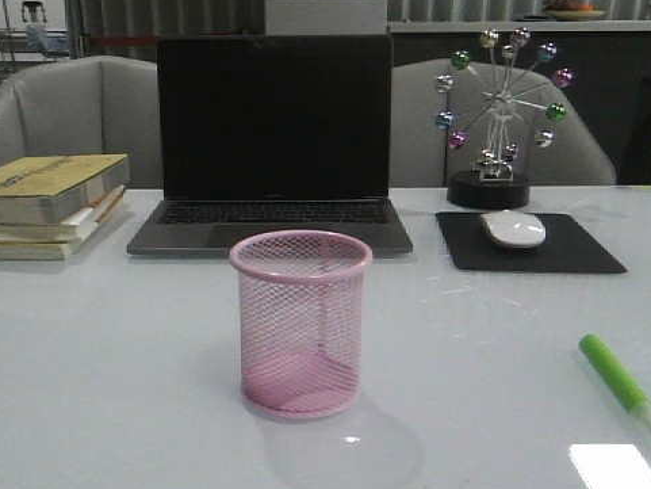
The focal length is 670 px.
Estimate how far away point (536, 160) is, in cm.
107.4
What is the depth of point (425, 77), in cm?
114.9
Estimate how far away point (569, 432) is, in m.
0.411
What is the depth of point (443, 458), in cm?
38.8
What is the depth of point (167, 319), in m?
0.570
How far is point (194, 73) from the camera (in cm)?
85.4
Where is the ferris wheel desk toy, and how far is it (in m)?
(500, 90), 0.852 m
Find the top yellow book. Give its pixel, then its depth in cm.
(53, 190), 71.9 cm
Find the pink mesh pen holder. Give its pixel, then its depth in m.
(302, 291), 0.385 m
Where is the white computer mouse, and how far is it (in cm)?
(506, 229), 70.5 cm
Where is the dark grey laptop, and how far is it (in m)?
(260, 133), 0.868 m
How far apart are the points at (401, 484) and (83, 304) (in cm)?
35.4
